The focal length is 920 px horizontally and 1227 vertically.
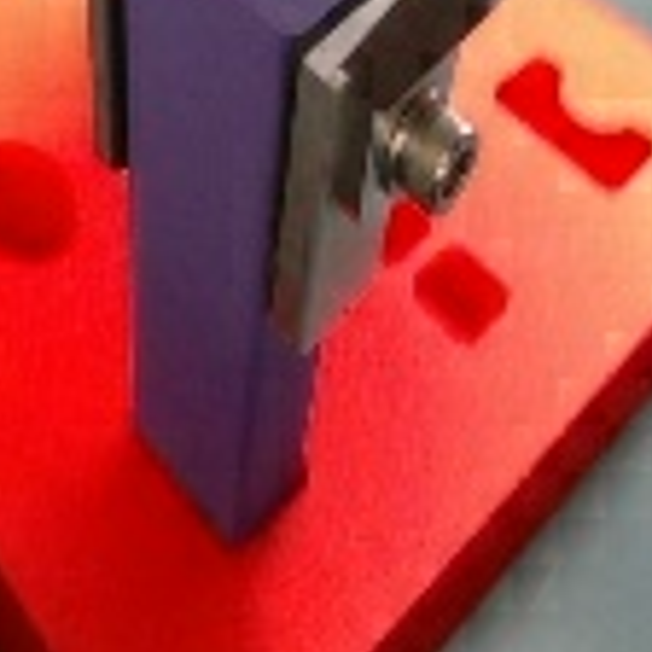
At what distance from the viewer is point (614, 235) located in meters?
0.252

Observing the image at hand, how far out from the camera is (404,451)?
20.5cm

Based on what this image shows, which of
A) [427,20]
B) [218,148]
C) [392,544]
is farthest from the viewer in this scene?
[392,544]

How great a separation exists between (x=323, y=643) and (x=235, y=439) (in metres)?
0.037

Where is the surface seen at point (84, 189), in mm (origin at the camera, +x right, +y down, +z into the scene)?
(-62, -27, 231)

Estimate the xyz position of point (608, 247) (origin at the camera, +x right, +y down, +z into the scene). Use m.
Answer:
(0.071, -0.015, 0.249)

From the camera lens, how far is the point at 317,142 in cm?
11.9

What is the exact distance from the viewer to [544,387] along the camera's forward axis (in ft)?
0.726

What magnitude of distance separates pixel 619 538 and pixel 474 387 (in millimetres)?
74

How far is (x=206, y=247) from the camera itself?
147mm

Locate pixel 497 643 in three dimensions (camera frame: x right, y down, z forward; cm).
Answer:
(4.3, 6.1, 24.2)

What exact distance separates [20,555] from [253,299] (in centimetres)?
6.9

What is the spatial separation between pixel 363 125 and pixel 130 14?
1.59 inches

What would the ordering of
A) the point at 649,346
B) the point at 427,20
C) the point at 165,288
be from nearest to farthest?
the point at 427,20, the point at 165,288, the point at 649,346

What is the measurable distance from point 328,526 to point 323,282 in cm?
6.8

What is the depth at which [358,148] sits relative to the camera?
120 mm

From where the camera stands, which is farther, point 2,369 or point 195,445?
point 2,369

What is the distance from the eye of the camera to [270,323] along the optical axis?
0.150 m

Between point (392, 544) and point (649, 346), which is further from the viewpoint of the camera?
point (649, 346)

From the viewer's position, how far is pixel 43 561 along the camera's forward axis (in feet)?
0.576

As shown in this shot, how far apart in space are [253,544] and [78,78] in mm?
123

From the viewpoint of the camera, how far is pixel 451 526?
197mm
